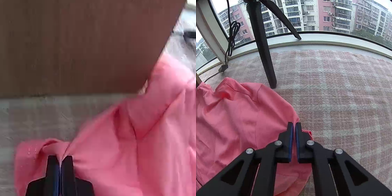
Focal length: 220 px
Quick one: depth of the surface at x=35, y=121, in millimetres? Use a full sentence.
Seen from the camera, the surface at x=35, y=121 lies at a depth of 149 mm.
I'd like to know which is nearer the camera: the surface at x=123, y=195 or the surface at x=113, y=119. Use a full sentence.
Out of the surface at x=123, y=195 and the surface at x=113, y=119, closest to the camera is the surface at x=123, y=195.
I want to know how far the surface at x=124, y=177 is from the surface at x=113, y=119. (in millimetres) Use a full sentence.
A straight line from the surface at x=124, y=177 to the surface at x=113, y=119 would be 42 mm long.
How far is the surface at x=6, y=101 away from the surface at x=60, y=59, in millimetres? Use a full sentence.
The Euclidean distance from the surface at x=6, y=101 to the surface at x=60, y=59 measures 53 mm.
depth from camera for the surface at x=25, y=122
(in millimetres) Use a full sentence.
As far as I can tell, the surface at x=25, y=122 is 146 mm from the camera.
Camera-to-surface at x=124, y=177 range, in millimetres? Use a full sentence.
The distance from the camera to the surface at x=124, y=177 is 139 mm.
